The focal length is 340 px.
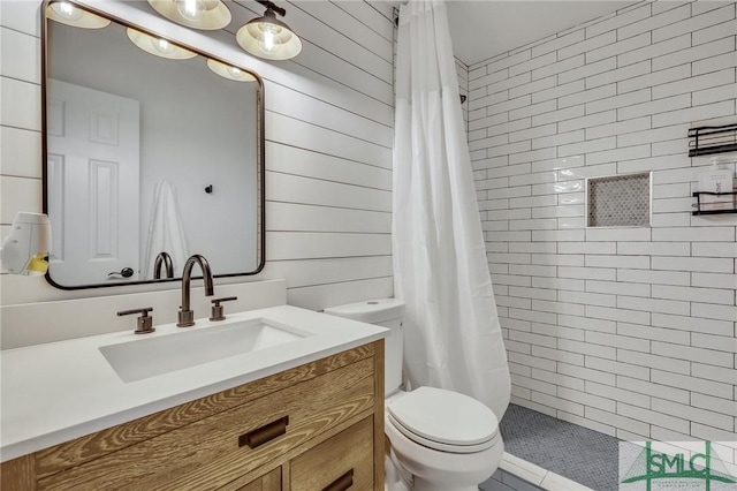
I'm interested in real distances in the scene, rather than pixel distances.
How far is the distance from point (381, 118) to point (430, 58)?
0.41 meters

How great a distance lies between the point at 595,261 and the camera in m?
2.14

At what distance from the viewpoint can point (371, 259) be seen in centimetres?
196

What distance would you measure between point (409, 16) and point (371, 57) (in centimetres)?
33

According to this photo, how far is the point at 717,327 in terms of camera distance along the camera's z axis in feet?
5.83

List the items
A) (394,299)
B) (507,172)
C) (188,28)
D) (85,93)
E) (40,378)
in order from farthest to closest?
1. (507,172)
2. (394,299)
3. (188,28)
4. (85,93)
5. (40,378)

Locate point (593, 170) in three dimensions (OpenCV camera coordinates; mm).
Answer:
(1415, -474, 2152)

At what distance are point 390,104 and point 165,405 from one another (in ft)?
6.35

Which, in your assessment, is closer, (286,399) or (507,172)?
(286,399)

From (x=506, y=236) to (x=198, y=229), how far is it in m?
2.08

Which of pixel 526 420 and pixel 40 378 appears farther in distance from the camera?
pixel 526 420

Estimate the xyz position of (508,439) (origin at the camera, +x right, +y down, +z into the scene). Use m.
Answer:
(0.83, 1.16, 2.04)

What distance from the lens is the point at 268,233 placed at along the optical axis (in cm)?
147

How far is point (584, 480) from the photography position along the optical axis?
1.69m

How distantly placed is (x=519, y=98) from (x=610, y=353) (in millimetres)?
1795

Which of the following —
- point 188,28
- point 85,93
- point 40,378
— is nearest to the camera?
point 40,378

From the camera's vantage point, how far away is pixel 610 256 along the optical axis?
2090 millimetres

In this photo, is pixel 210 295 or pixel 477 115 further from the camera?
pixel 477 115

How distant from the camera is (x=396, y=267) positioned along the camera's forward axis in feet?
6.64

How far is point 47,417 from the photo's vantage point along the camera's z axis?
550mm

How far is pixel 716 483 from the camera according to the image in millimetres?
1691

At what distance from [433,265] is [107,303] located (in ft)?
4.70

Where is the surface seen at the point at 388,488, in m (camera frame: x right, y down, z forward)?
(0.09, 1.03, 1.46)
